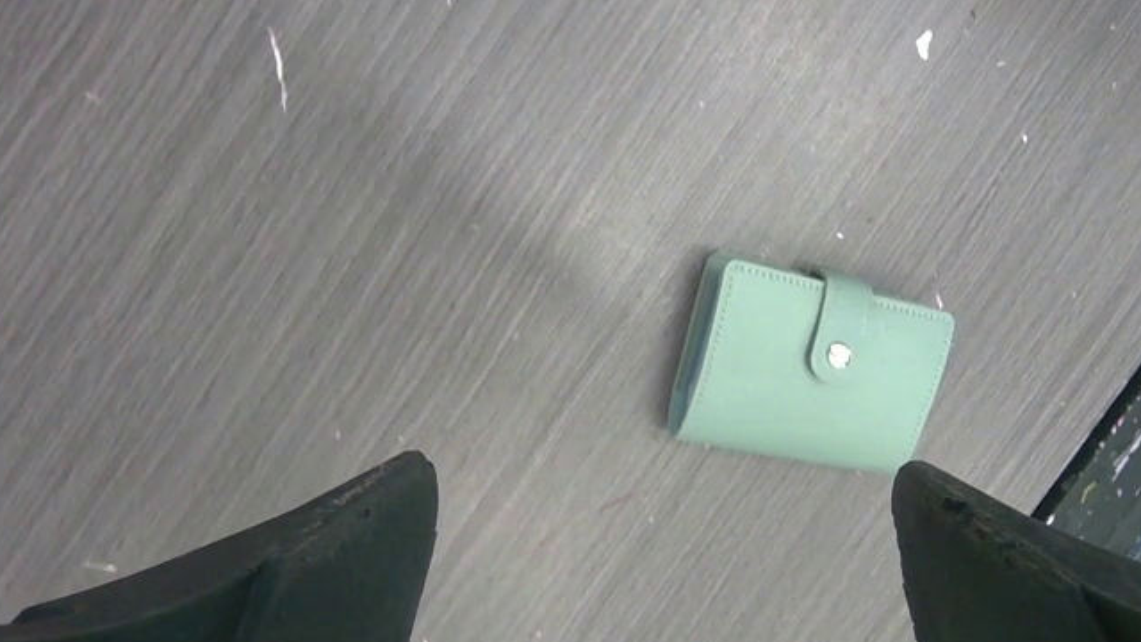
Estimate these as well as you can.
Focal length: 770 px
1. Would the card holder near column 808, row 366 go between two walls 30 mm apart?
No.
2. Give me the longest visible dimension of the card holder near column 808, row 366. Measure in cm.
About 10.8 cm.
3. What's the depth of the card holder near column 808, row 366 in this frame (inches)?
I'd estimate 11.8 in.
